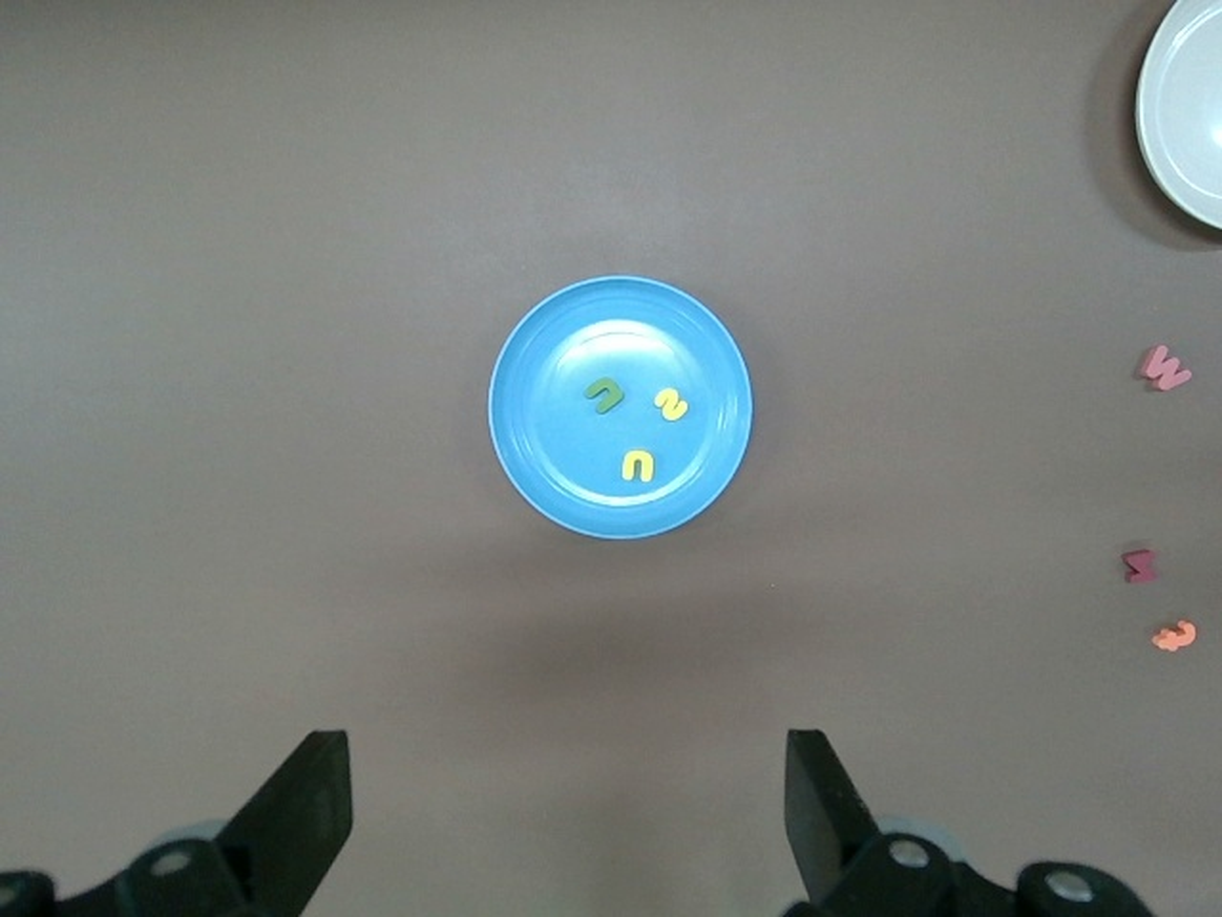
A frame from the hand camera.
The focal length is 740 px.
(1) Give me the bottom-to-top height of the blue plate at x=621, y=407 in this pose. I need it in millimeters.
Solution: about 20 millimeters
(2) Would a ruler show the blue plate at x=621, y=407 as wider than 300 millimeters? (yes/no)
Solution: no
